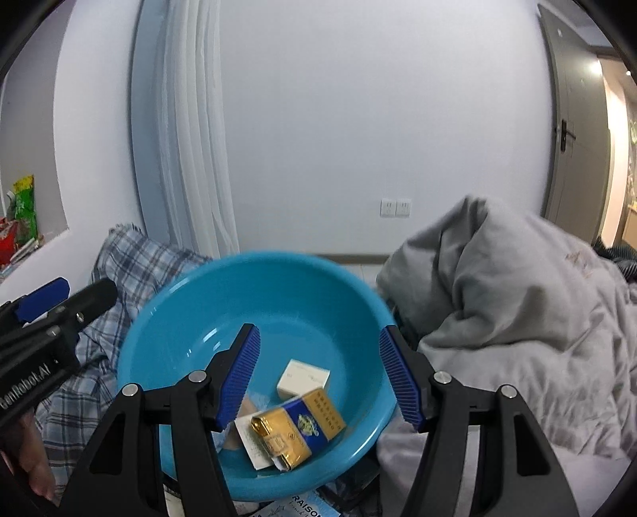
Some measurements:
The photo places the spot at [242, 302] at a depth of 39 centimetres.
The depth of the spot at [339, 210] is 128 centimetres.
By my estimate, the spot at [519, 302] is 16 centimetres from the camera.
